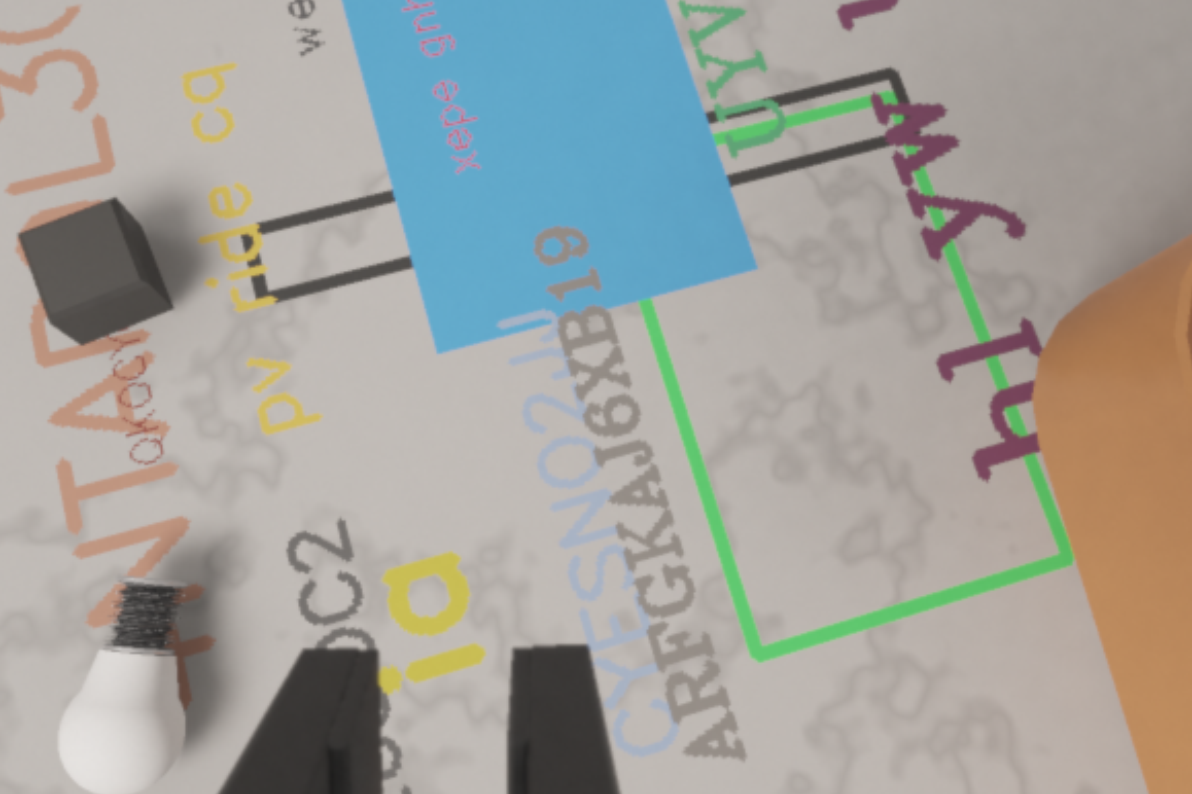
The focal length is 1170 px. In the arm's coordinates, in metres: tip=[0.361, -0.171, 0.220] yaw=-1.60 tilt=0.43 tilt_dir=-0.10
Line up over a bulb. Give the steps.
Bulb: pixel (128, 698)
Where the gripper would land: (476, 680)
Gap right in the picture ~ -0.064 m
Gap up in the picture ~ -0.001 m
Picture right, in the arm's axes = (cos(yaw), sin(yaw)) = (cos(-1.60), sin(-1.60)) = (-0.029, -1.000)
Picture up, in the arm's axes = (-sin(yaw), cos(yaw)) = (1.000, -0.029)
Move = gap right * picture right + gap up * picture up = -0.064 * (-0.029, -1.000) + (-0.001) * (1.000, -0.029) = (0.001, 0.064) m
Goal = tip + move = (0.361, -0.171) + (0.001, 0.064) = (0.362, -0.107) m
Length of the move = sqrt(0.001**2 + 0.064**2) = 0.064 m
Lined up already (within 0.02 m)? 0.064 >= 0.02, so no
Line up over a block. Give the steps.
Block: pixel (95, 272)
Where the gripper would land: (476, 680)
Gap right in the picture ~ -0.076 m
Gap up in the picture ~ 0.081 m
Picture right, in the arm's axes = (cos(yaw), sin(yaw)) = (cos(-1.60), sin(-1.60)) = (-0.029, -1.000)
Picture up, in the arm's axes = (-sin(yaw), cos(yaw)) = (1.000, -0.029)
Move = gap right * picture right + gap up * picture up = -0.076 * (-0.029, -1.000) + 0.081 * (1.000, -0.029) = (0.083, 0.074) m
Goal = tip + move = (0.361, -0.171) + (0.083, 0.074) = (0.444, -0.097) m
Length of the move = sqrt(0.083**2 + 0.074**2) = 0.111 m
Lined up already (within 0.02 m)? 0.111 >= 0.02, so no
